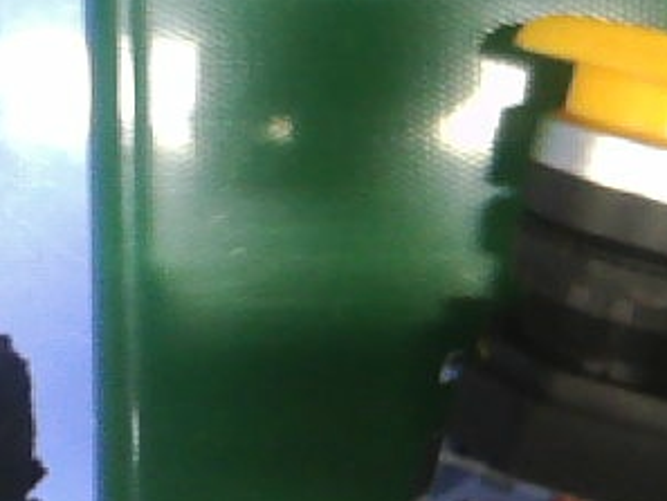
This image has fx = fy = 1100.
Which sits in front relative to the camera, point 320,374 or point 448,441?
Point 448,441 is in front.
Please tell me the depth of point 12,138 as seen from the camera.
Depth: 9 in.
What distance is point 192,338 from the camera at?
6 in, roughly.
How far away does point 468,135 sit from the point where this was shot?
Roughly 6 in.
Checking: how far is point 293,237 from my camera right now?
About 6 in from the camera.
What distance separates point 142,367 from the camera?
Looks like 6 in.
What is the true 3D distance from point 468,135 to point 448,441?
They're about 2 in apart.
